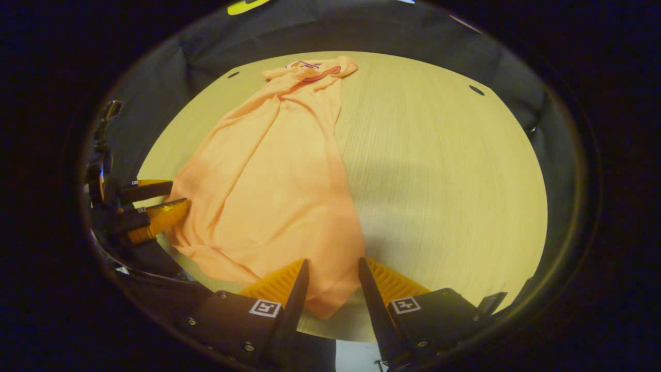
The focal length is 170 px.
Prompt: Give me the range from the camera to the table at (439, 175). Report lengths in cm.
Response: about 15.9 centimetres

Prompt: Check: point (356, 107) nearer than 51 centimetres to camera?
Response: yes

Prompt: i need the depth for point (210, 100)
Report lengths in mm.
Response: about 322 millimetres

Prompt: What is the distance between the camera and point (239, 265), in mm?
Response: about 136 millimetres

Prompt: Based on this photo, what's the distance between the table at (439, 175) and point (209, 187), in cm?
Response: about 28.7 centimetres

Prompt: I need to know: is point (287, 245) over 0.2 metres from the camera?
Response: no

